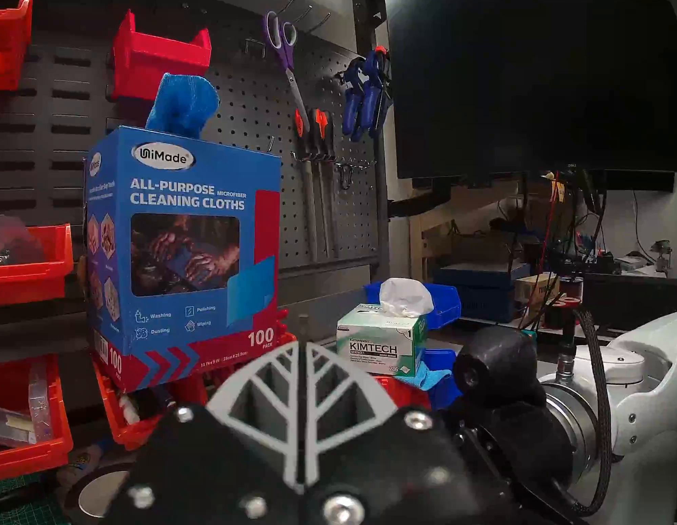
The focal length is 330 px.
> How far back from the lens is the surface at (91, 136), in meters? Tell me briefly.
The surface at (91, 136) sits 0.395 meters from the camera.
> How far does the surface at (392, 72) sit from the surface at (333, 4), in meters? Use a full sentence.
The surface at (333, 4) and the surface at (392, 72) sit about 0.474 meters from each other.
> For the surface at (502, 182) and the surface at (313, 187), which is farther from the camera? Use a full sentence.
Comparing the surface at (502, 182) with the surface at (313, 187), the object at greater depth is the surface at (502, 182).
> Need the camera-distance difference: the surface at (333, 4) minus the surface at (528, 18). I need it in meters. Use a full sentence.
The camera's distance to the surface at (333, 4) is greater than its distance to the surface at (528, 18) by 0.333 meters.
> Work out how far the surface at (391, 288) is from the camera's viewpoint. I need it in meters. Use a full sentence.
The surface at (391, 288) has a depth from the camera of 0.536 meters.
